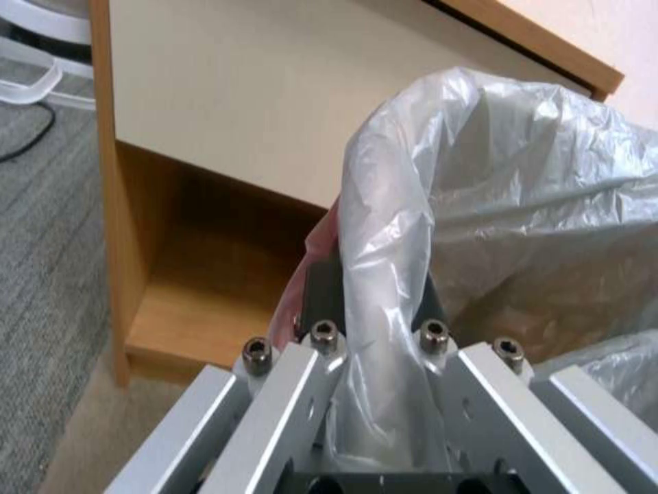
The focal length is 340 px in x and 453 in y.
How much more distant than the spot at (268,57) is the spot at (70,112), in centimetres? Roughly is fine. Digits only.
Answer:
46
what depth is the spot at (135,298) at
Report lengths in centimetres. Roughly is fine. Digits only.
Answer:
40
What's the camera depth reading for the spot at (221,141), in centimetres? Roughly is fine. Digits only.
Answer:
28
what's the real distance the spot at (114,141) to the spot at (70,112)
Report lengths in centimetres. Roughly is fine. Digits only.
Answer:
59
